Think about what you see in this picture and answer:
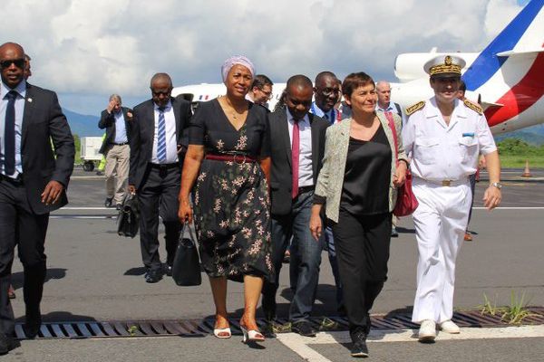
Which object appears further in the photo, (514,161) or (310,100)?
(514,161)

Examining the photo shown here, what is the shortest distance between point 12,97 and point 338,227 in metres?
2.37

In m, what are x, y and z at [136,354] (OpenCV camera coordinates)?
(-0.87, 1.12, 5.61)

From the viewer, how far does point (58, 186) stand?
19.1 feet

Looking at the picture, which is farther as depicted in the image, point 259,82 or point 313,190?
point 259,82

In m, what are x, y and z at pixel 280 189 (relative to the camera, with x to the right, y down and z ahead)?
(0.06, 0.06, 6.33)

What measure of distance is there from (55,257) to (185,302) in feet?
10.7

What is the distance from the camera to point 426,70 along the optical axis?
21.5 feet

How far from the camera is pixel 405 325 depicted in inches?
264

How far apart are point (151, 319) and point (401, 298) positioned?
2333mm

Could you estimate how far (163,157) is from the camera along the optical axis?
28.7 feet

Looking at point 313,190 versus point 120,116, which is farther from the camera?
point 120,116

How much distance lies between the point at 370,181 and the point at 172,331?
1835mm

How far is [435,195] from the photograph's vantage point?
6246mm

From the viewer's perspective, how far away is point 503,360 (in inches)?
218

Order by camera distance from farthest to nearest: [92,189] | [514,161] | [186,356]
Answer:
[514,161], [92,189], [186,356]

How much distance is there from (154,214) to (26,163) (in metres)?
3.14

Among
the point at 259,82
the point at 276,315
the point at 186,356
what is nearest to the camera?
the point at 186,356

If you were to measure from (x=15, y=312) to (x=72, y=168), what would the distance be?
172 centimetres

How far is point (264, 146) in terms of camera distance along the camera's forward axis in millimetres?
6215

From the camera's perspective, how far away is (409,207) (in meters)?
6.01

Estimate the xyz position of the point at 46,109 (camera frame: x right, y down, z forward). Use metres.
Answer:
(-1.53, -0.48, 5.93)

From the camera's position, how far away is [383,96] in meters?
10.1
